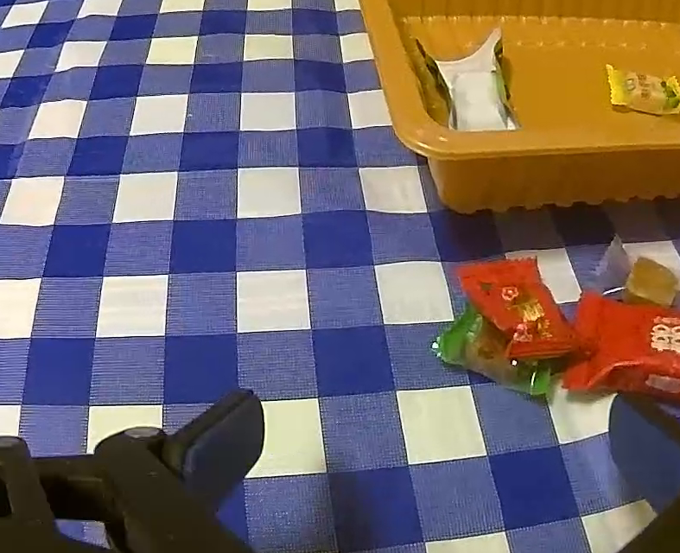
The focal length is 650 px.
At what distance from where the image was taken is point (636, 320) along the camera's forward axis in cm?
21.6

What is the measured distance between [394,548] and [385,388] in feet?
0.19

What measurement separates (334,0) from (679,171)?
0.23m

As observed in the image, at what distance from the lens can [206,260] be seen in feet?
0.84

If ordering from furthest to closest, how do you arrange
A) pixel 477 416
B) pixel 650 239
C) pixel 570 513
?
pixel 650 239 → pixel 477 416 → pixel 570 513

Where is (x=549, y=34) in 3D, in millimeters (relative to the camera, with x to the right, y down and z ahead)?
(125, -147, 356)

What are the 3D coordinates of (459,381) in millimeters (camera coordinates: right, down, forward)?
(42, 38, 228)

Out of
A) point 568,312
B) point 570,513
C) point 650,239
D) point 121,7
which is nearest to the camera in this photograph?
point 570,513

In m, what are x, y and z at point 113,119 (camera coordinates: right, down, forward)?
(-0.115, -0.076, 0.302)

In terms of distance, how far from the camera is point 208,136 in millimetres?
298

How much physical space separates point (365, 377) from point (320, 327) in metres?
0.03

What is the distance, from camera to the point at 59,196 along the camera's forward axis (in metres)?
0.27

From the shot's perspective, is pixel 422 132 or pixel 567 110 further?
pixel 567 110

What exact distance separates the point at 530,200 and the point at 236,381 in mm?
142

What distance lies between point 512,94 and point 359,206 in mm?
113

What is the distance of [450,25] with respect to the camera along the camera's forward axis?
1.173 feet

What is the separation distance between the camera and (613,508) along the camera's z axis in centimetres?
19.6

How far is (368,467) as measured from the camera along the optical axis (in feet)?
0.68

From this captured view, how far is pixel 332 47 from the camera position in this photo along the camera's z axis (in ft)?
1.13

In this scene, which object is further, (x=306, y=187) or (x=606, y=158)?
(x=306, y=187)

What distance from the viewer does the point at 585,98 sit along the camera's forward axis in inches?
12.60

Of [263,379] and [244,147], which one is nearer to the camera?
[263,379]

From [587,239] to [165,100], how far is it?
0.707 feet
